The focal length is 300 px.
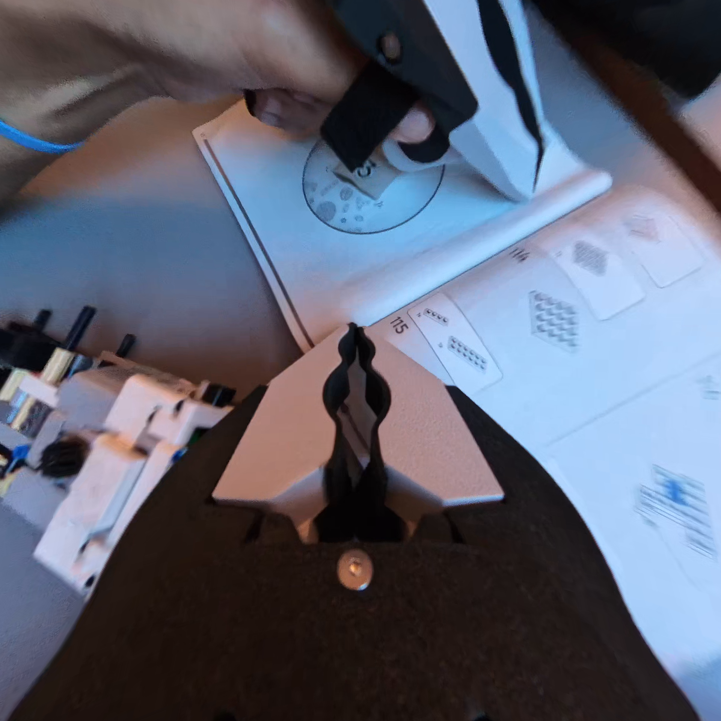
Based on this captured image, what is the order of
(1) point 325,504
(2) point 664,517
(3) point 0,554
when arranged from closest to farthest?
(1) point 325,504 → (2) point 664,517 → (3) point 0,554

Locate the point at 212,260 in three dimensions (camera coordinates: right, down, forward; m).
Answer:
(-0.096, -0.065, 0.196)

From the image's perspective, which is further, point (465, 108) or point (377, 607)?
point (465, 108)

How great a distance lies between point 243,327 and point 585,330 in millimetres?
181

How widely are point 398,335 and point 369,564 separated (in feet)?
0.381

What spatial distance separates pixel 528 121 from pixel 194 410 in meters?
0.184

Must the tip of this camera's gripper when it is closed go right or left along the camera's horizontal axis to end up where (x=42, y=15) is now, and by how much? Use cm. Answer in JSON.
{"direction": "left", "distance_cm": 12.2}

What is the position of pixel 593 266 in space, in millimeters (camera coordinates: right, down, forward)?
(111, -45, 144)

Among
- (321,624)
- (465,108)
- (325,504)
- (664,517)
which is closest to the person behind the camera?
(321,624)

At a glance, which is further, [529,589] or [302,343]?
[302,343]

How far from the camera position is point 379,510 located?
14.9 centimetres

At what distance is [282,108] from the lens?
0.491ft

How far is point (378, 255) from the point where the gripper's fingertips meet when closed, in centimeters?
5.0

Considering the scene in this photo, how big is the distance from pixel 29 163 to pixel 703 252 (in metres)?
0.369

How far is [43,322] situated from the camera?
205 mm

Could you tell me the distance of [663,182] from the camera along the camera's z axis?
15.6cm

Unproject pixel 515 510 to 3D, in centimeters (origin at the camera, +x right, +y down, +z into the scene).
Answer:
(3.2, 3.1, 6.2)

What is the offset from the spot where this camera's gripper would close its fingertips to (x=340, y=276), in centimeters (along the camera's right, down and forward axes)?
(-1.1, -3.3, 2.1)

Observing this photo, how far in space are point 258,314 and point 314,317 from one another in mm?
38

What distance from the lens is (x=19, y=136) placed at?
15.0 cm

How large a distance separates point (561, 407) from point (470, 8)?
15.6cm

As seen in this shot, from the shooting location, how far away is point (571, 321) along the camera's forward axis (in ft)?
0.472

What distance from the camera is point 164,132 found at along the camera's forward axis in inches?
8.77

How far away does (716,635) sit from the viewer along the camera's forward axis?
0.395ft

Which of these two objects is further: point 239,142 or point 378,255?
point 239,142

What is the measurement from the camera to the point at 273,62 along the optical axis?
117mm

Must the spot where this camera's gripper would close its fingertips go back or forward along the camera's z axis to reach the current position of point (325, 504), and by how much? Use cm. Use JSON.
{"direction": "back", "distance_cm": 7.5}
